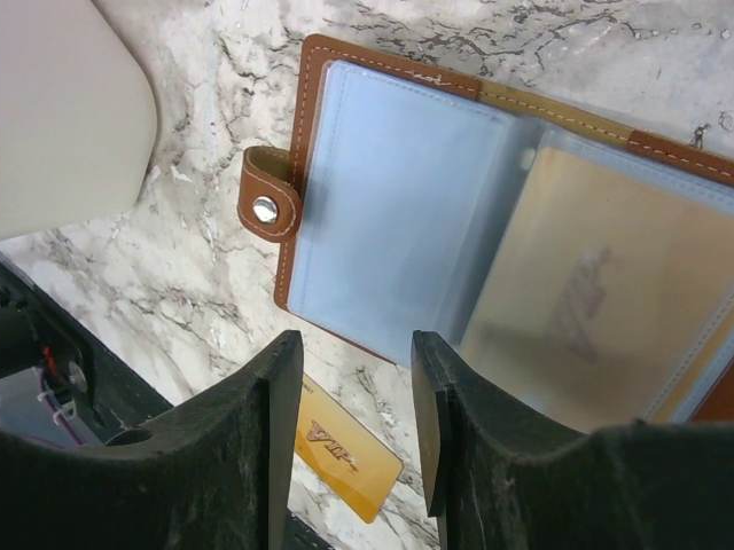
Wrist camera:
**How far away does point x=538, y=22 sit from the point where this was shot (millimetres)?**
132 mm

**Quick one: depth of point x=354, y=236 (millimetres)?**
167 mm

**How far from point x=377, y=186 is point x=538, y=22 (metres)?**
0.063 m

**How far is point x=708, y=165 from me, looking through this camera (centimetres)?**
11.2 cm

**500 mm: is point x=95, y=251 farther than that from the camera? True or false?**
False

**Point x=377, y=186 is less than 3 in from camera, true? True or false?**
False

